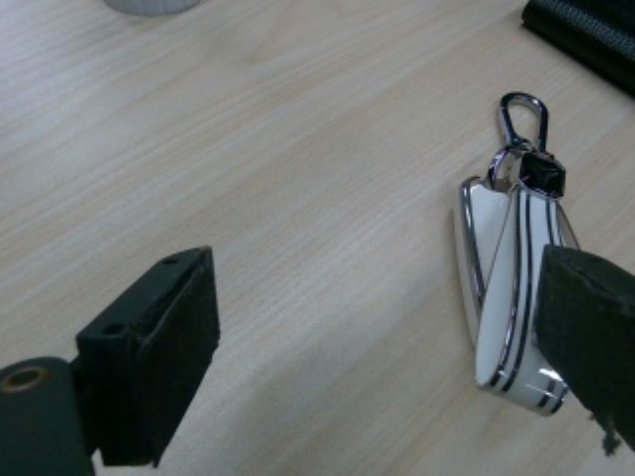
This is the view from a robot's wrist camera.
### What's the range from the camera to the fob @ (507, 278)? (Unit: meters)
0.119 meters

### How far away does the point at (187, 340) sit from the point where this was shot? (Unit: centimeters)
7.9 centimeters

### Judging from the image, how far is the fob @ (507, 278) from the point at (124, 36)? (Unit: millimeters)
200 millimeters

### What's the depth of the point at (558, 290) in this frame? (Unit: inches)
3.2 inches

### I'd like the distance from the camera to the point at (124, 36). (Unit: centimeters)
20.7 centimeters

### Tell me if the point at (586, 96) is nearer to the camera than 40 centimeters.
Yes

